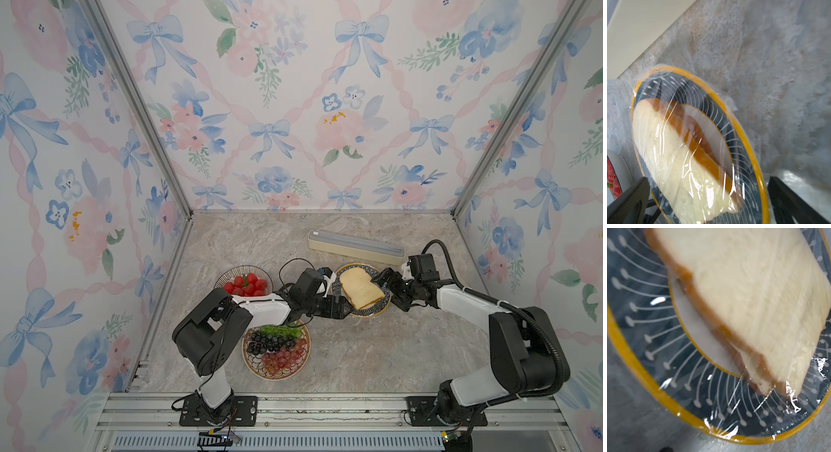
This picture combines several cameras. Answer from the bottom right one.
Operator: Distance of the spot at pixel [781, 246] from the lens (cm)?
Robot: 13.4
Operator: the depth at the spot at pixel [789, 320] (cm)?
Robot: 13.0
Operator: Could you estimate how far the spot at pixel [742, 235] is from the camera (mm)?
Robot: 118
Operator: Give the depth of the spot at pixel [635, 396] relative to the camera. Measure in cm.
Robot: 11.5
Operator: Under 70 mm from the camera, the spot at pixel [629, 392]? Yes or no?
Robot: No
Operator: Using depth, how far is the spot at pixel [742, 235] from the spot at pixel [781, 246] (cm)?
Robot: 3.6
